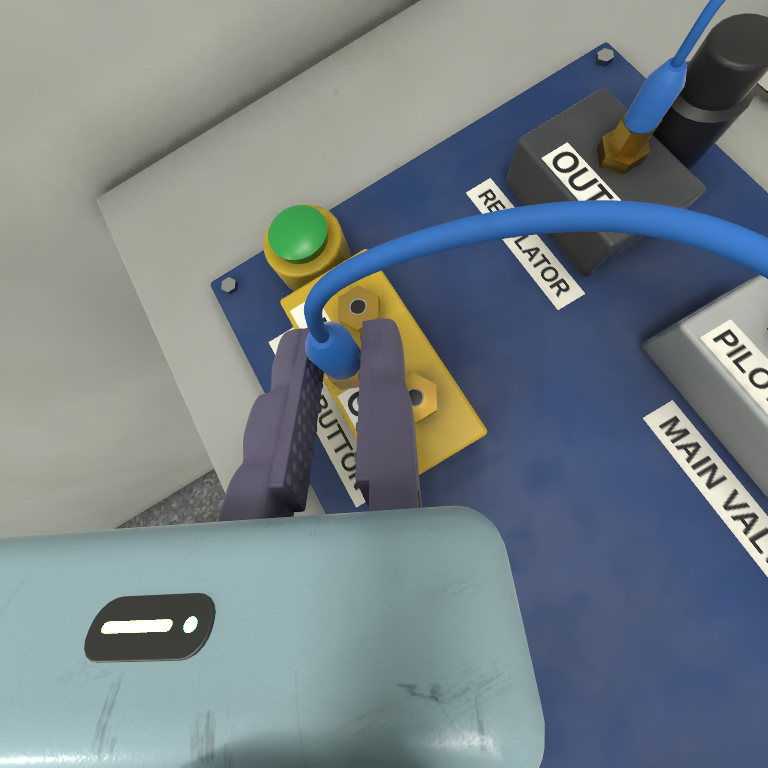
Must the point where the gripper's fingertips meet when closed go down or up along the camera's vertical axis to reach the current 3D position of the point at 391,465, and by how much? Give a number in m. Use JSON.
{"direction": "down", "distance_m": 0.033}

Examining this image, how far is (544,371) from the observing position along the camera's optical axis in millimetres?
182

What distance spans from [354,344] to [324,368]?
11 millimetres

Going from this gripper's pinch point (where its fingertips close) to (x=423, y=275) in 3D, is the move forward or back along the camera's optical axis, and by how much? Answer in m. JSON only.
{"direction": "forward", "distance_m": 0.083}

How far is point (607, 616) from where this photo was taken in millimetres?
158

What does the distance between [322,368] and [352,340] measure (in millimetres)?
12

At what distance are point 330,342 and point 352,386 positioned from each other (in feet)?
0.10

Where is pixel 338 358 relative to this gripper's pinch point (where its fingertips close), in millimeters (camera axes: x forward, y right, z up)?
(-23, -6, -8)

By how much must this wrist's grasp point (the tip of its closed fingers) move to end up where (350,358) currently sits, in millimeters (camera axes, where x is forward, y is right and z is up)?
(-18, -3, -8)

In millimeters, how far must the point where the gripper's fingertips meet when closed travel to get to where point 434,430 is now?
58

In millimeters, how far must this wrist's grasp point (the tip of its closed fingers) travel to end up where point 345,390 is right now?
49

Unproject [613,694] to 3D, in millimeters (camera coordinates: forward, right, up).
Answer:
(152, 100, -135)

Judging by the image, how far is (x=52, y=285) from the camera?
1.006ft

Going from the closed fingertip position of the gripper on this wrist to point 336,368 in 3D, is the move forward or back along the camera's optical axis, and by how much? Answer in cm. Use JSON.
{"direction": "back", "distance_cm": 1.9}

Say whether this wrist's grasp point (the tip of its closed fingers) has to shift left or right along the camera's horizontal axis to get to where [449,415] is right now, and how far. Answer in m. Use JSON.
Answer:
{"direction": "right", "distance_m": 0.035}

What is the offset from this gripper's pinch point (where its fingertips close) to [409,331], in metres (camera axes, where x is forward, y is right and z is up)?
(0.046, 0.018, 0.009)

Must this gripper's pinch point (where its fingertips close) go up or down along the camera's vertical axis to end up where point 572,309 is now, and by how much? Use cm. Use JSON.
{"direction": "up", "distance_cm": 2.5}

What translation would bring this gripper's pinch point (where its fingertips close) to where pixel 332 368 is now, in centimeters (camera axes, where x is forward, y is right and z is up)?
(-1.9, -0.8, -1.1)

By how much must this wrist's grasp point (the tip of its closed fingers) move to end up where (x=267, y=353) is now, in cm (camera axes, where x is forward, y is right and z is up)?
(8.6, -6.1, 0.3)

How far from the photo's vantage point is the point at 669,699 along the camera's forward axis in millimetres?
149
